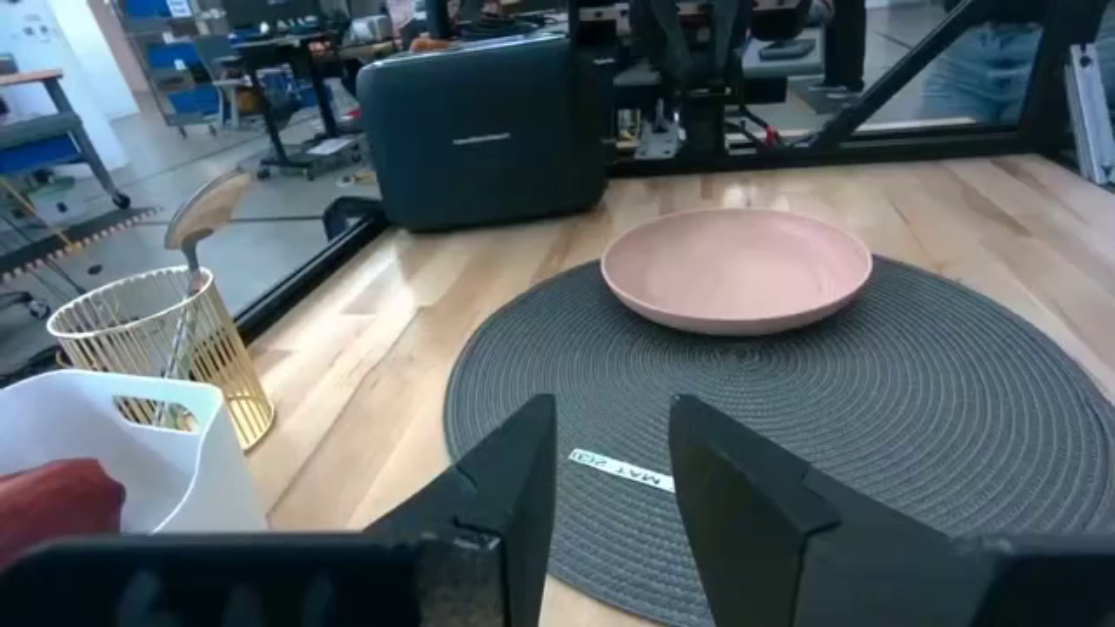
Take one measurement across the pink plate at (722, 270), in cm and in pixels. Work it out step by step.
Actual size ≈ 18.6 cm
Edge pixels: (603, 272), (870, 272)
Size in the image = 870 − 603 = 267 px
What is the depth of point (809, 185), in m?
0.61
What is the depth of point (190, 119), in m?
4.60
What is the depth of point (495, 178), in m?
0.58
